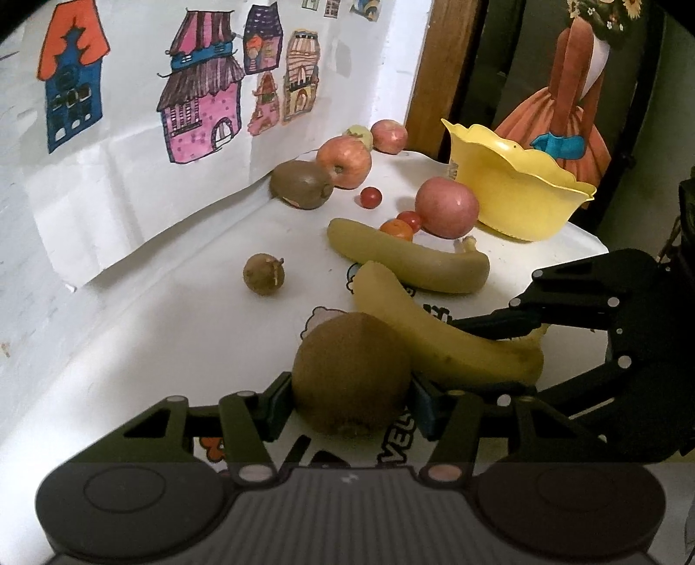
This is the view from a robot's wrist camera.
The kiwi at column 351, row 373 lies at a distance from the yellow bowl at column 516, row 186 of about 28.4 centimetres.
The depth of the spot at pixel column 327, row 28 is 26.6 centimetres.
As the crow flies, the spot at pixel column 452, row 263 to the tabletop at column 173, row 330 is 21.0 centimetres.
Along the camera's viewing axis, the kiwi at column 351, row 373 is 13.1 centimetres out.
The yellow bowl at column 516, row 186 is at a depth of 29.3 centimetres.
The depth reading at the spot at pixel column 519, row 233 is 34.0 centimetres.
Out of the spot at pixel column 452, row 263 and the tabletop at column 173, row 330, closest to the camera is the tabletop at column 173, row 330.
